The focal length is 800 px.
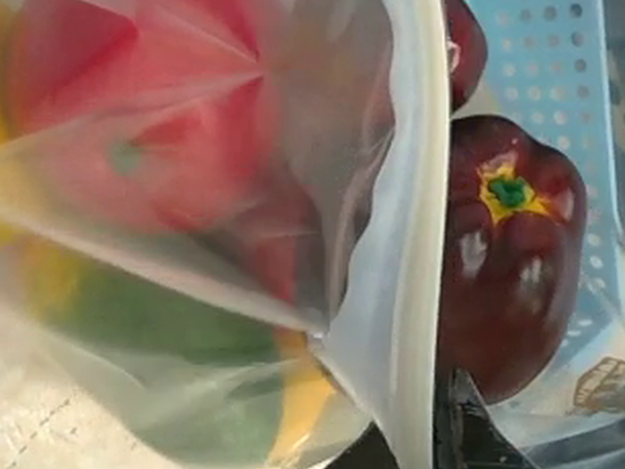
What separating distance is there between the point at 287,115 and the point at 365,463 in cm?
12.4

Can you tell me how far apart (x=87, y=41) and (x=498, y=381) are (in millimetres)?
145

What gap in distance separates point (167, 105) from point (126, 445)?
17.8cm

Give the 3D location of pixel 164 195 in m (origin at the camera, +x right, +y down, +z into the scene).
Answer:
(-0.039, -0.010, 0.228)

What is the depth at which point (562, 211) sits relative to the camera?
0.186 m

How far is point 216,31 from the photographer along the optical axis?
8.45 inches

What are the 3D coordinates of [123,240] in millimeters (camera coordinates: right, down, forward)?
(-52, 2, 234)

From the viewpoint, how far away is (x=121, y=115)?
0.229 meters

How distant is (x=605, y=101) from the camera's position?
435 mm

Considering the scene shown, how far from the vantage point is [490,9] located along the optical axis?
464mm

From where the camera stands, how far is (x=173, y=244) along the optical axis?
229mm

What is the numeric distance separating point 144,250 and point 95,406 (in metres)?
0.129

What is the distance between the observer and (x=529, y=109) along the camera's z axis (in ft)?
1.537

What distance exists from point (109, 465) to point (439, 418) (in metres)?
0.254

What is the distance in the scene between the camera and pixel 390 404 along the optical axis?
111 millimetres

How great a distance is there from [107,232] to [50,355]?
0.105 metres

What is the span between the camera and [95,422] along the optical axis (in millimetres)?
334

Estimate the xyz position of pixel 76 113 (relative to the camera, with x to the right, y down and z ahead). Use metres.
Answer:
(-0.064, -0.033, 0.235)
